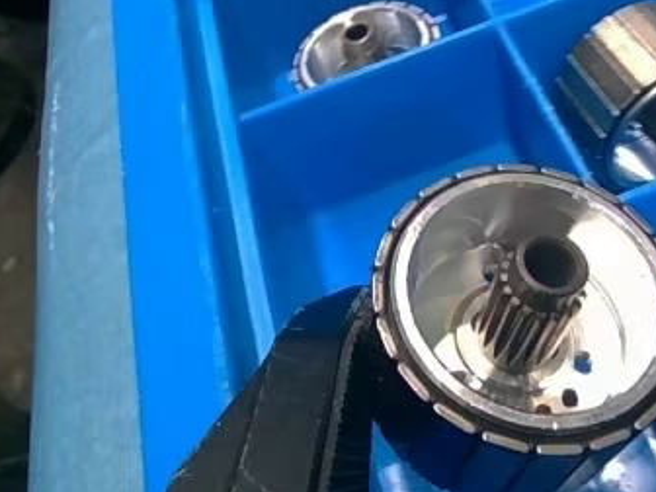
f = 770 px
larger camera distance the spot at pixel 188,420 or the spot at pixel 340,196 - the spot at pixel 340,196
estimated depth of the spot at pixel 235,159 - 0.145m
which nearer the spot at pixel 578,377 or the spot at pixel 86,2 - the spot at pixel 578,377
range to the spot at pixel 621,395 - 0.079m
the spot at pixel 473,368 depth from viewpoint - 0.083m
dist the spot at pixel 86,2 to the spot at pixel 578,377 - 0.237m
